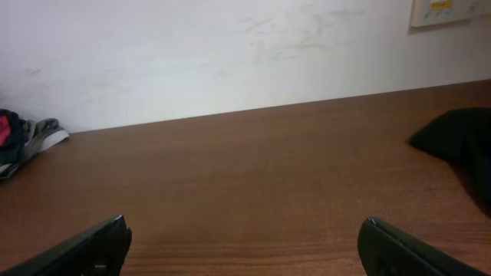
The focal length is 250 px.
Q: How far is the dark cloth at (454,138) displaced sideways from the gripper fingers (centimetres)? Round it.
A: 32 cm to the right
Q: Give the along-axis distance from the fingertip plane to the dark cloth at (454,138). [centimetres] Round it.
A: 27 cm
